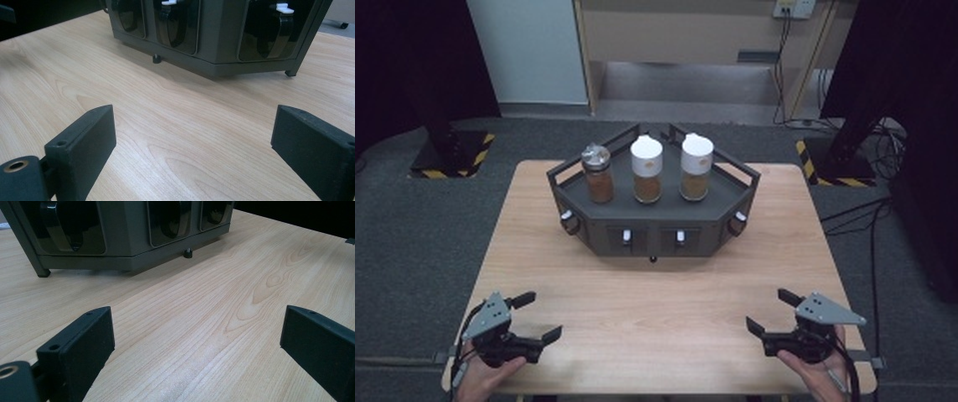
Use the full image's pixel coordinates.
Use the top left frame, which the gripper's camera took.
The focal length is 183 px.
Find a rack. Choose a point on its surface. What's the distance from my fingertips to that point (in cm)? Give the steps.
Where the fingertips would meet: pixel (191, 111), depth ≈ 11.2 cm
Rack: pixel (217, 46), depth ≈ 18.7 cm
Forward = object depth - fingertip depth = 18.7 - 11.2 = 7.5 cm
Right of the fingertips ≈ 3.3 cm
Down from the fingertips ≈ -6.2 cm
Total distance = √(forward² + right² + down²) = √(7.5² + 3.3² + (-6.2)²) = 10.3 cm
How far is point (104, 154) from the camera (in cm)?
8.2
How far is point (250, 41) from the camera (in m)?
0.185
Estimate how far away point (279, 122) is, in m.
0.089
